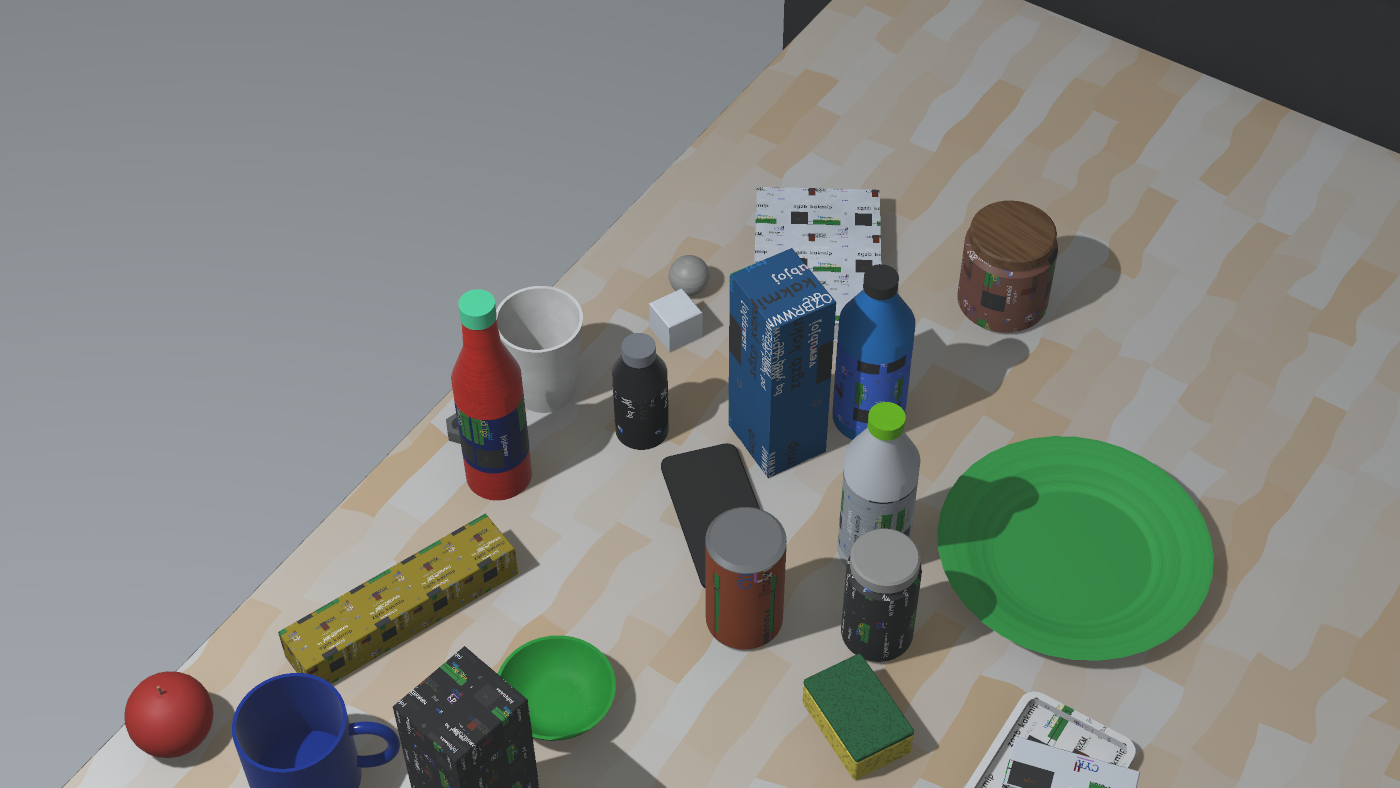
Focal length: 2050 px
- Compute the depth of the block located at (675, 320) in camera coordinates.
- About 1.93 meters from the camera.
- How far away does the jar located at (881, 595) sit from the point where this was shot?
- I'd say 1.65 meters.
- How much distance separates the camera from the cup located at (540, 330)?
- Looks like 1.91 meters.
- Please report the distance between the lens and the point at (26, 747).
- 2.62 meters from the camera.
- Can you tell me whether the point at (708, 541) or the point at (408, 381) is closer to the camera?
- It's the point at (708, 541).
